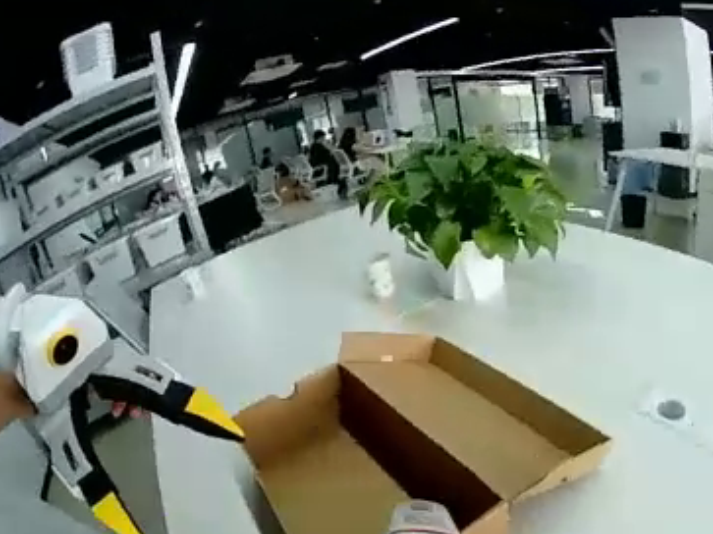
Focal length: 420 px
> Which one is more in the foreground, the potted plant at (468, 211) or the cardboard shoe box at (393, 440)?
the cardboard shoe box
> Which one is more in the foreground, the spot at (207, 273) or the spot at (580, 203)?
the spot at (207, 273)
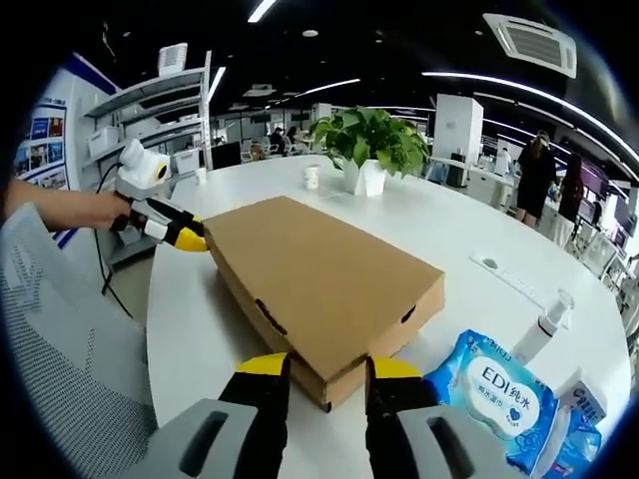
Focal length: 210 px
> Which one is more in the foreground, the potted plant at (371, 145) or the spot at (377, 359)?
the spot at (377, 359)
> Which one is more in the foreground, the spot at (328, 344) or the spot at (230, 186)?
the spot at (328, 344)
